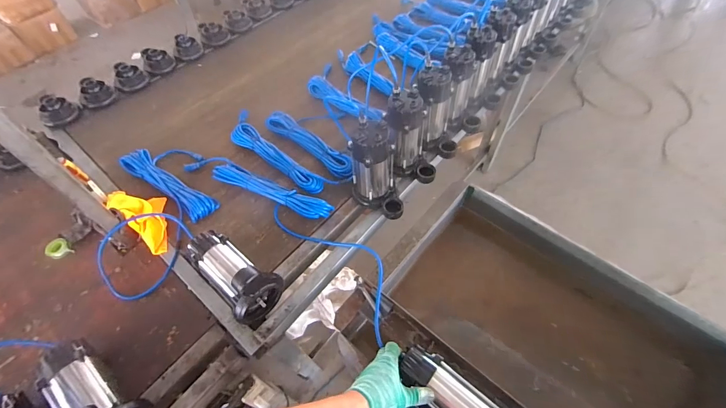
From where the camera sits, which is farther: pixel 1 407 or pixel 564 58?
pixel 564 58

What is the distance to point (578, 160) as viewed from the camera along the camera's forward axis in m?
1.938

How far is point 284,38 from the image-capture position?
139.3cm

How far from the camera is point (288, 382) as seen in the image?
1.369 meters

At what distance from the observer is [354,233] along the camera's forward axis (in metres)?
0.844

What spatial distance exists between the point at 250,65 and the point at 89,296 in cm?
95.1

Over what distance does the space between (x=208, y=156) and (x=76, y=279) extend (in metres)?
0.453

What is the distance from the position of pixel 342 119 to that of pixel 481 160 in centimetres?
105.8

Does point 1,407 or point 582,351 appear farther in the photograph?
point 582,351

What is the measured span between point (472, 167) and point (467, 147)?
0.129 metres

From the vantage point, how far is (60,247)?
847 millimetres

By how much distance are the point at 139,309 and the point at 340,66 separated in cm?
102.1

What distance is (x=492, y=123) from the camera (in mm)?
1706

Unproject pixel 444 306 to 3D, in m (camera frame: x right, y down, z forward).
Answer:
(0.273, 0.344, 1.103)

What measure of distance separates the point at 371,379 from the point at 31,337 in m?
0.787

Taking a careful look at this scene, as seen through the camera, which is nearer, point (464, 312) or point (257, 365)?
point (464, 312)

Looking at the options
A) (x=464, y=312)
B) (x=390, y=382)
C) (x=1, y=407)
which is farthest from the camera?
(x=464, y=312)

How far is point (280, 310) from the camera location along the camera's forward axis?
2.462 ft

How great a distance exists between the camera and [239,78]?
1.268 metres

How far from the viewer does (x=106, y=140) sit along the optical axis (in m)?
1.069

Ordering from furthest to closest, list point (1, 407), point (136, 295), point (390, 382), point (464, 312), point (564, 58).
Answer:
point (564, 58), point (464, 312), point (136, 295), point (1, 407), point (390, 382)

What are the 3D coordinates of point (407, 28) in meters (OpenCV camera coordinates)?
(0.181, -0.716, 1.344)

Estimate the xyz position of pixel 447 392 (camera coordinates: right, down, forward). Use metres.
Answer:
(0.149, 0.331, 0.578)
